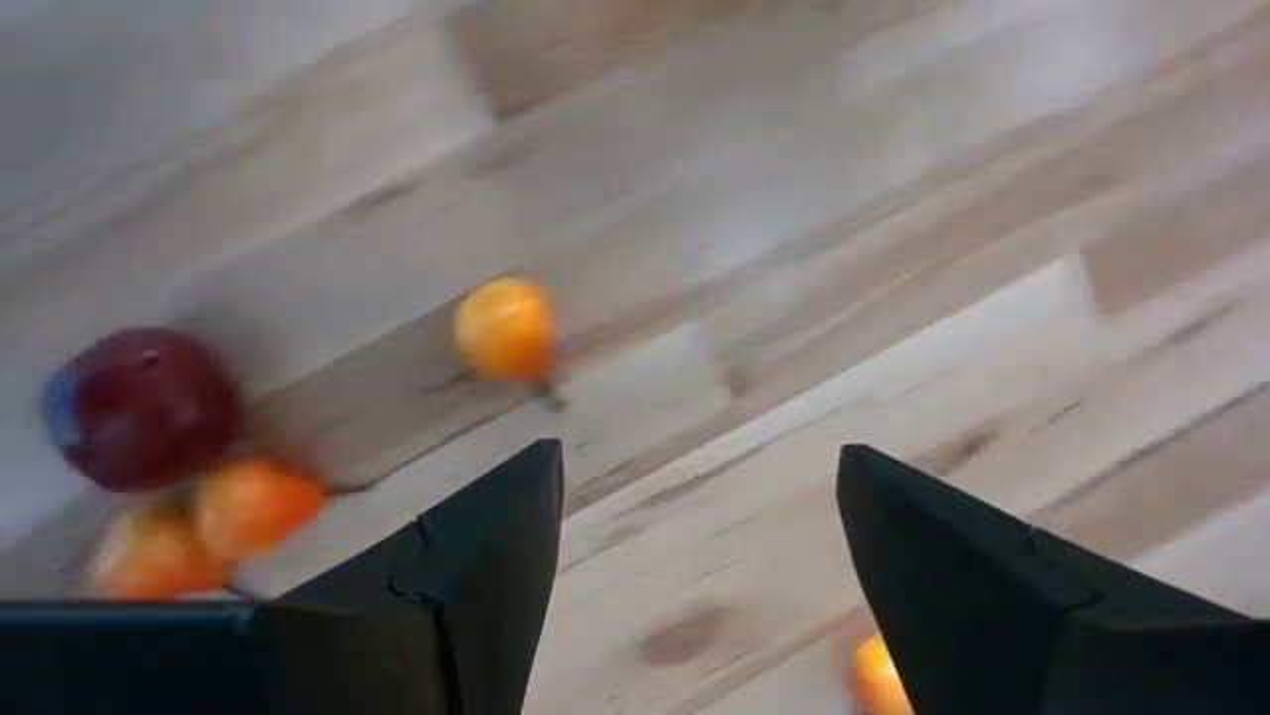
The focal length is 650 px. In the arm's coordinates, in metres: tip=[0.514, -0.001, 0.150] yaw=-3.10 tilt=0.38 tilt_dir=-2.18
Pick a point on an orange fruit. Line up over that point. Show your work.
Orange fruit: at (258, 499)
Going straight down, the gripper lands at: (587, 399)
Gap right in the picture ≈ -0.106 m
Gap up in the picture ≈ -0.028 m
Picture right, in the arm's axes = (cos(yaw), sin(yaw)) = (cos(-3.10), sin(-3.10)) = (-0.999, -0.042)
Picture up, in the arm's axes = (-sin(yaw), cos(yaw)) = (0.042, -0.999)
Move = gap right × picture right + gap up × picture up = -0.106 × (-0.999, -0.042) + (-0.028) × (0.042, -0.999) = (0.105, 0.032) m
Goal = tip + move = (0.514, -0.001) + (0.105, 0.032) = (0.619, 0.031) m
Distance to move = √(0.105² + 0.032²) = 0.110 m
Already lined up (within 0.02 m)? 0.110 ≥ 0.02, so no
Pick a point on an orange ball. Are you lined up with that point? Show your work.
Orange ball: at (155, 565)
Going straight down, the gripper lands at: (587, 399)
Gap right in the picture ≈ -0.135 m
Gap up in the picture ≈ -0.046 m
Picture right, in the arm's axes = (cos(yaw), sin(yaw)) = (cos(-3.10), sin(-3.10)) = (-0.999, -0.042)
Picture up, in the arm's axes = (-sin(yaw), cos(yaw)) = (0.042, -0.999)
Move = gap right × picture right + gap up × picture up = -0.135 × (-0.999, -0.042) + (-0.046) × (0.042, -0.999) = (0.133, 0.052) m
Goal = tip + move = (0.514, -0.001) + (0.133, 0.052) = (0.647, 0.051) m
Distance to move = √(0.133² + 0.052²) = 0.143 m
Lined up (within 0.02 m)? 0.143 ≥ 0.02, so no
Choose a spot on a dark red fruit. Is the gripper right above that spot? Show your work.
Dark red fruit: at (143, 404)
Going straight down, the gripper lands at: (587, 399)
Gap right in the picture ≈ -0.129 m
Gap up in the picture ≈ 0.005 m
Picture right, in the arm's axes = (cos(yaw), sin(yaw)) = (cos(-3.10), sin(-3.10)) = (-0.999, -0.042)
Picture up, in the arm's axes = (-sin(yaw), cos(yaw)) = (0.042, -0.999)
Move = gap right × picture right + gap up × picture up = -0.129 × (-0.999, -0.042) + 0.005 × (0.042, -0.999) = (0.129, 0.000) m
Goal = tip + move = (0.514, -0.001) + (0.129, 0.000) = (0.643, -0.001) m
Distance to move = √(0.129² + 0.000²) = 0.129 m
Lined up (within 0.02 m)? 0.129 ≥ 0.02, so no
